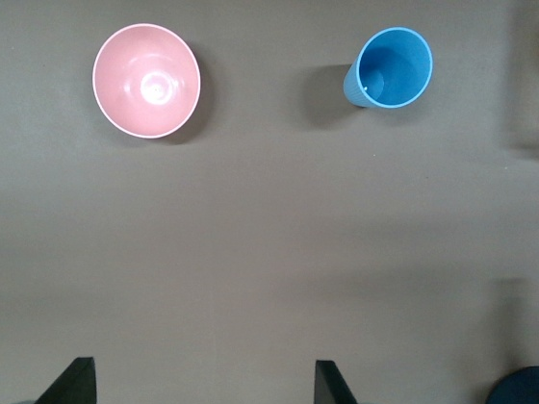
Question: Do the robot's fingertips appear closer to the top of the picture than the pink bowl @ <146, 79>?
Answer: No.

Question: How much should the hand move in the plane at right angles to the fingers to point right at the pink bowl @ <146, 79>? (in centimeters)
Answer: Move 10.3 centimeters left and 22.6 centimeters up.

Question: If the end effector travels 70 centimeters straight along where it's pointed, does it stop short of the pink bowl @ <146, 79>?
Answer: no

